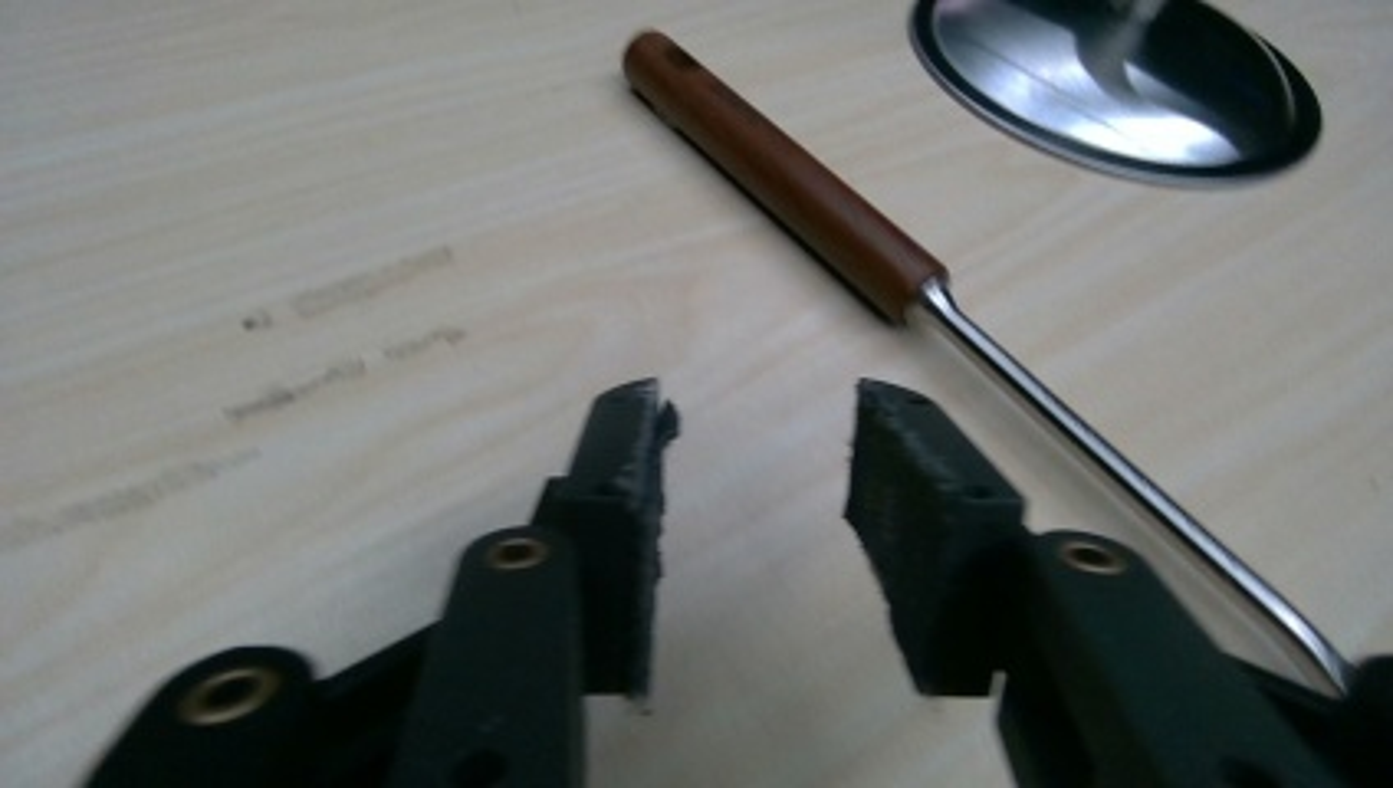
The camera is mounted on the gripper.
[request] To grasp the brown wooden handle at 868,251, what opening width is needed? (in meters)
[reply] 0.018m
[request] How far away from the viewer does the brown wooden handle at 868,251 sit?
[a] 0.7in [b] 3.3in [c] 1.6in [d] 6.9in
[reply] [d]
